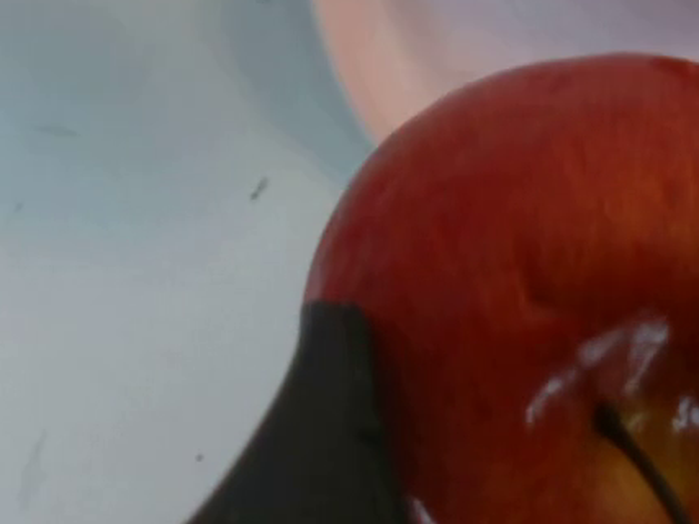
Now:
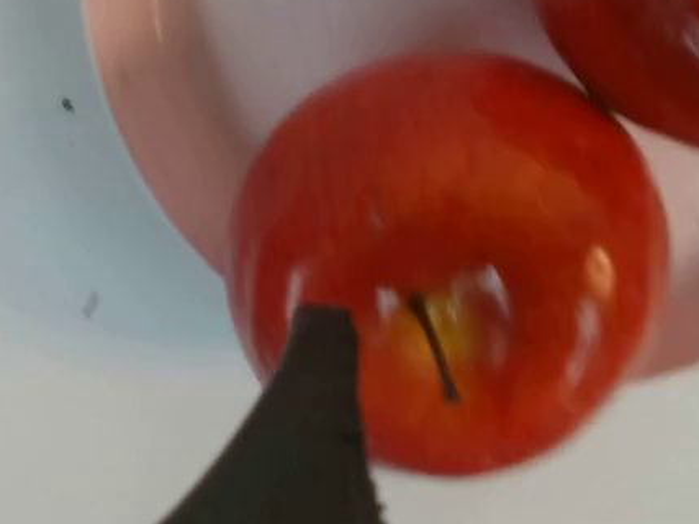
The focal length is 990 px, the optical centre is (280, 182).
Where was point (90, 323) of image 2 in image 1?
[261, 206]
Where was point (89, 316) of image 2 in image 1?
[256, 202]
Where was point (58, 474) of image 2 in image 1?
[214, 346]
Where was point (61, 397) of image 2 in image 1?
[225, 273]
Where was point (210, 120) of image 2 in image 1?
[400, 17]
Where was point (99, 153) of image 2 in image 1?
[288, 43]
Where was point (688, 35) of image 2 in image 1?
out of view
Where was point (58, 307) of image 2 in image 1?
[232, 187]
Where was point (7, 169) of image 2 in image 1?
[201, 52]
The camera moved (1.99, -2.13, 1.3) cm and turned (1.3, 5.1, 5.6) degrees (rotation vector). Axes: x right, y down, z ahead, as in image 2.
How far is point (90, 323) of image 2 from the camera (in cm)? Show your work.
In image 1: (261, 206)
Lens distortion: small
With the camera's turn undone = (261, 206) rotated by (-1.3, -5.1, -5.6) degrees = (176, 235)
Disparity in y = 235 - 323 = -88 px
Pixels from centre = 235 - 182 = 53 px
Depth = (focal length * move down - pixels from centre * move ahead) / disparity = (990 * (-2.13) - 53 * 1.3) / (-88) = (-2108.7 - 68.9) / (-88) = -2177.6 / (-88) = 24.7 cm
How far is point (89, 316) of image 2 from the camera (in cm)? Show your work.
In image 1: (256, 202)
Lens distortion: small
With the camera's turn undone = (256, 202) rotated by (-1.3, -5.1, -5.6) degrees = (171, 231)
Disparity in y = 231 - 316 = -85 px
Pixels from centre = 231 - 182 = 49 px
Depth = (focal length * move down - pixels from centre * move ahead) / disparity = (990 * (-2.13) - 49 * 1.3) / (-85) = (-2108.7 - 63.7) / (-85) = -2172.4 / (-85) = 25.6 cm
